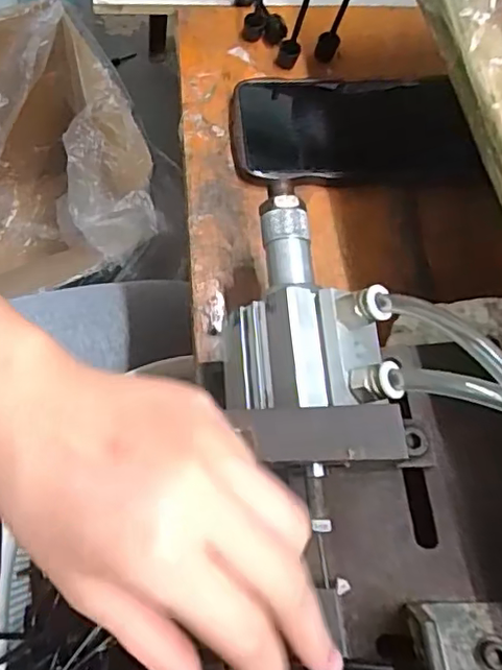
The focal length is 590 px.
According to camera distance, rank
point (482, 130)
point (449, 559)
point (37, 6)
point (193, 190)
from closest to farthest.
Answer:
point (482, 130), point (449, 559), point (193, 190), point (37, 6)

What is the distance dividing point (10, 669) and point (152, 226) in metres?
0.421

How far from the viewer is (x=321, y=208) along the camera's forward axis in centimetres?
38.6

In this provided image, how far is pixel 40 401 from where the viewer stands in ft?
0.655

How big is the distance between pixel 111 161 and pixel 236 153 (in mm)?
369

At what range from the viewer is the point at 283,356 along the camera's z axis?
26.6 cm

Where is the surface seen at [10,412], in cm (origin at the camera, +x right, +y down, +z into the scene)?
(-8.2, 2.5, 19.6)

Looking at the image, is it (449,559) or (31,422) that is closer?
(31,422)

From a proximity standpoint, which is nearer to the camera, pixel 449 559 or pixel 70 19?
pixel 449 559

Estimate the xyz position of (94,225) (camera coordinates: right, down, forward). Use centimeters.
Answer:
(-19.2, -13.4, 68.2)

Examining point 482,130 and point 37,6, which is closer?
point 482,130

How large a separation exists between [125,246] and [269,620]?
510 mm

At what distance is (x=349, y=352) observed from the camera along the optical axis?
0.267m

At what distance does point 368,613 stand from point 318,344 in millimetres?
118

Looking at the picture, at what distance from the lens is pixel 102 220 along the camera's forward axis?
0.681 m

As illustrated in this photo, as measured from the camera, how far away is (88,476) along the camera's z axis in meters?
0.186

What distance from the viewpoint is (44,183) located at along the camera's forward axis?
3.176ft

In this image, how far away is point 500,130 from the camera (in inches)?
10.30

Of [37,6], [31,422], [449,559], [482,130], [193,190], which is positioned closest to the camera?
[31,422]

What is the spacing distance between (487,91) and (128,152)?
19.68 inches

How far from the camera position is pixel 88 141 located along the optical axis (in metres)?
0.695

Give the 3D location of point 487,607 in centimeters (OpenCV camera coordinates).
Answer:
(8.9, 10.4, 28.7)

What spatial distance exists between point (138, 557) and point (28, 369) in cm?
7.3
